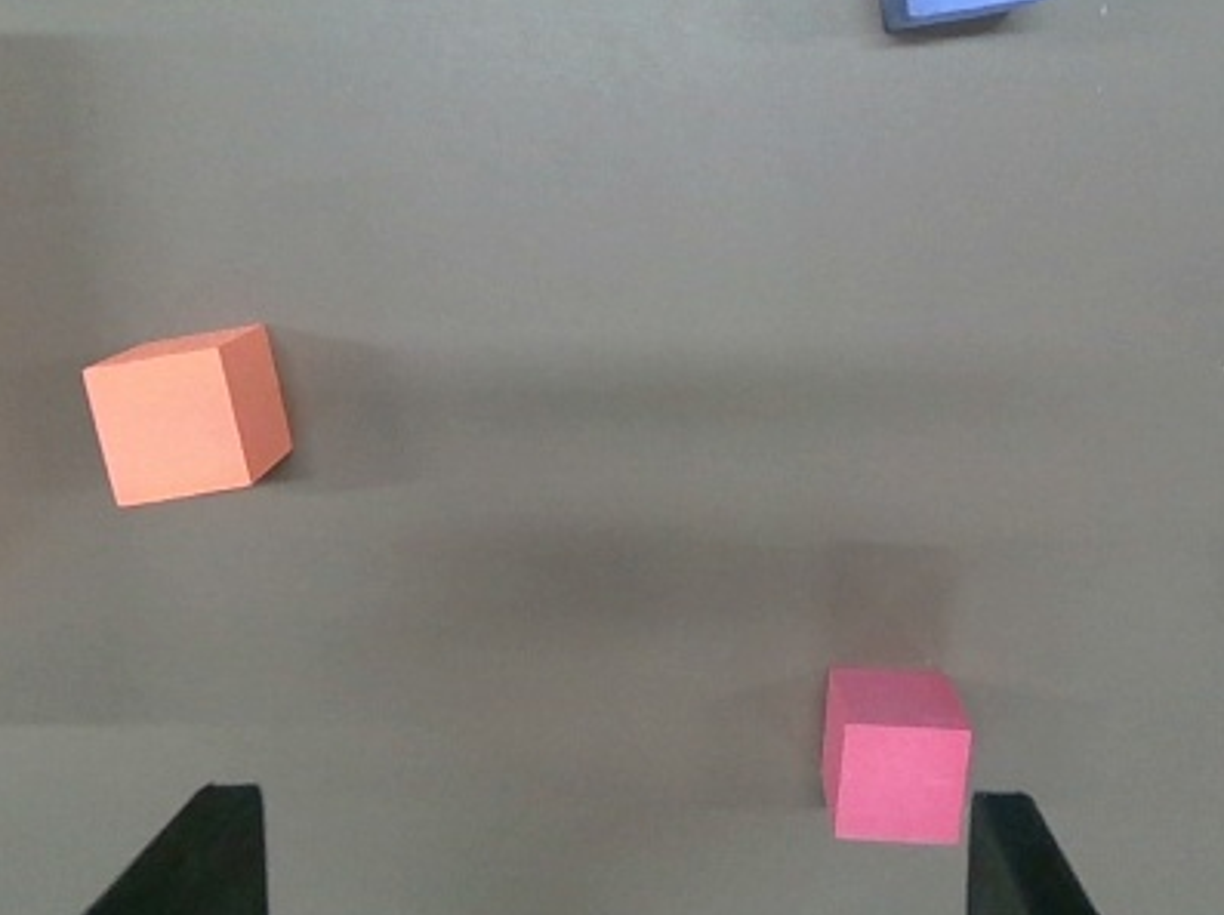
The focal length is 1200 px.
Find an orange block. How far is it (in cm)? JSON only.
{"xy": [189, 417], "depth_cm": 50.6}
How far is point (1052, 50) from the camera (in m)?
0.54
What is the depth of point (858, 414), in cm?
57.3
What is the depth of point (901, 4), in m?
0.49
